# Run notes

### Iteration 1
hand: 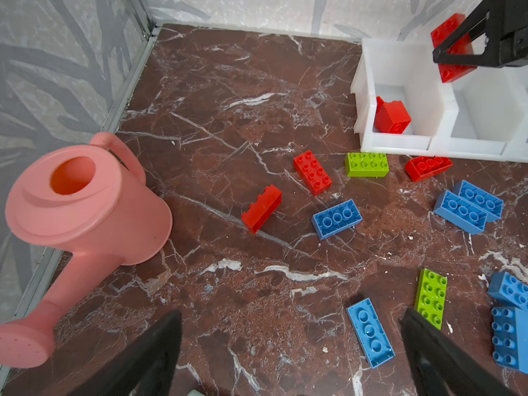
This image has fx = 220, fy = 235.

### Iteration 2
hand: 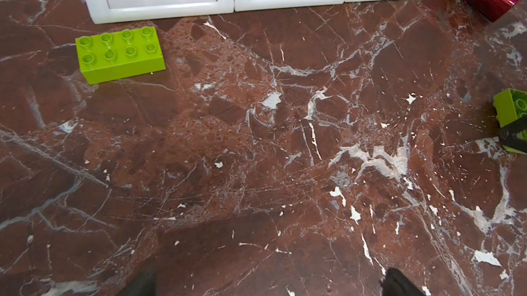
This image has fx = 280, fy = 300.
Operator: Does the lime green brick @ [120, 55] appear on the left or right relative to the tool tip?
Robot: It's left for the lime green brick @ [120, 55].
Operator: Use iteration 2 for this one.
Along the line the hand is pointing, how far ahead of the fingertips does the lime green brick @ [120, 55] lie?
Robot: Something like 173 millimeters.
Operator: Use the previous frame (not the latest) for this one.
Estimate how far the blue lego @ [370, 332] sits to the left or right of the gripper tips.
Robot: I'd say 100 millimeters right.
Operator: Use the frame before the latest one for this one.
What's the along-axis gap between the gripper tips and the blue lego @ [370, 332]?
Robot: It's 113 millimeters.
